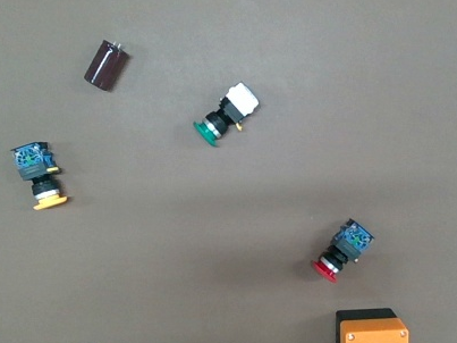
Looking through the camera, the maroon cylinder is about 19.8 inches away.
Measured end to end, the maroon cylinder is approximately 2.1 inches.
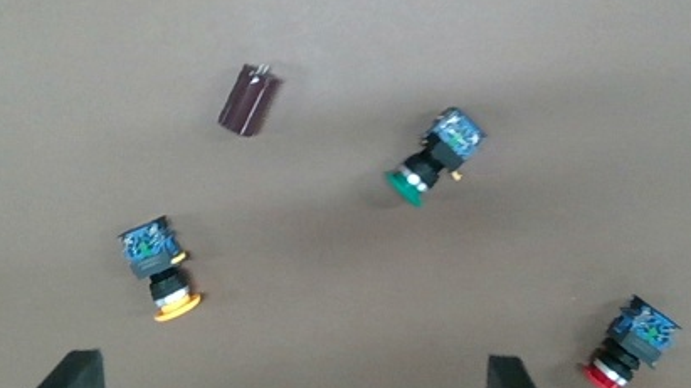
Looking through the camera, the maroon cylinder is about 19.6 inches away.
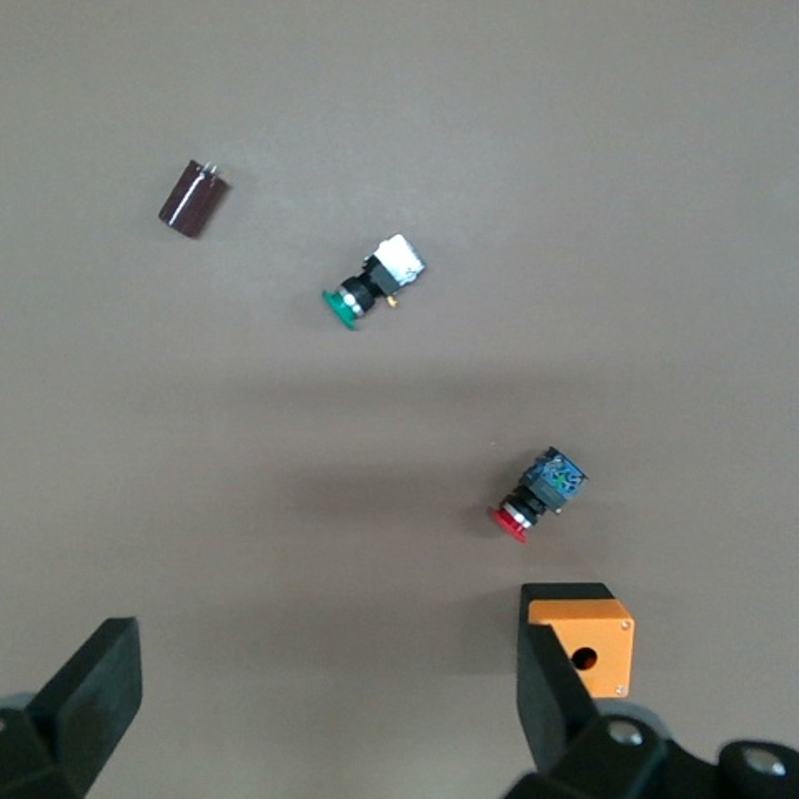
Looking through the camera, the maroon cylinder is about 18.9 inches away.
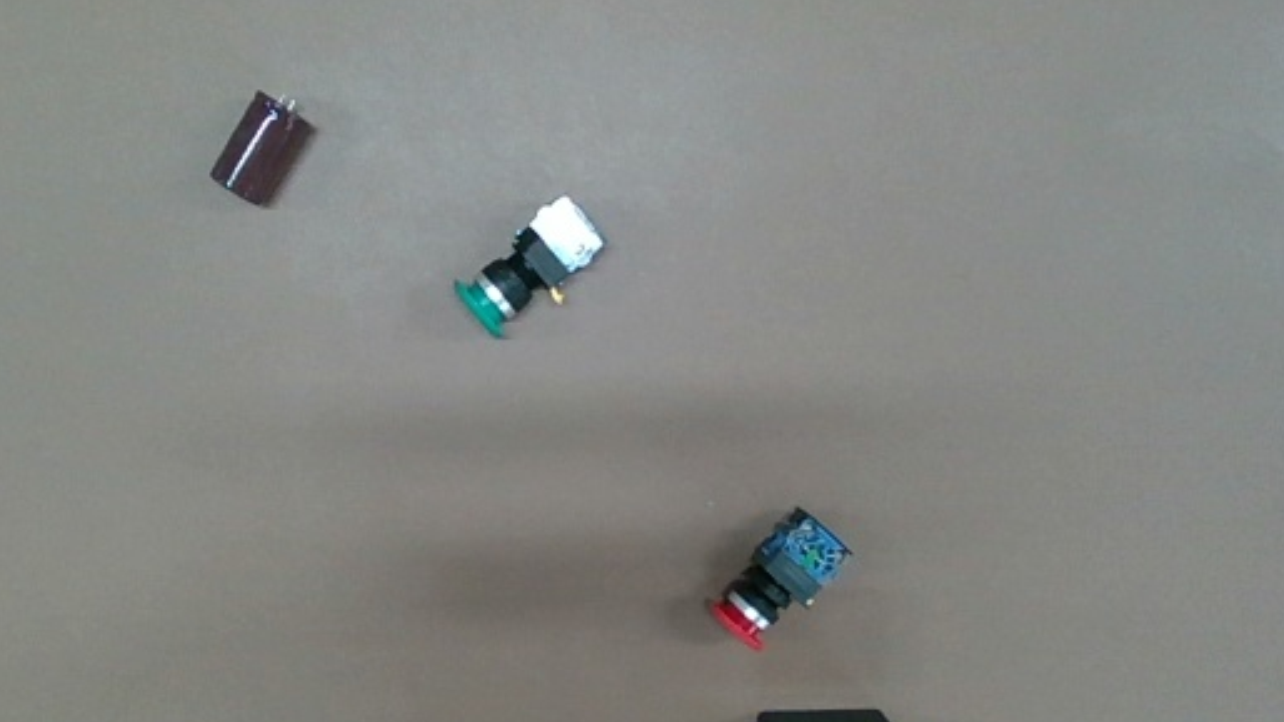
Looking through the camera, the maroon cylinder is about 19.3 inches away.
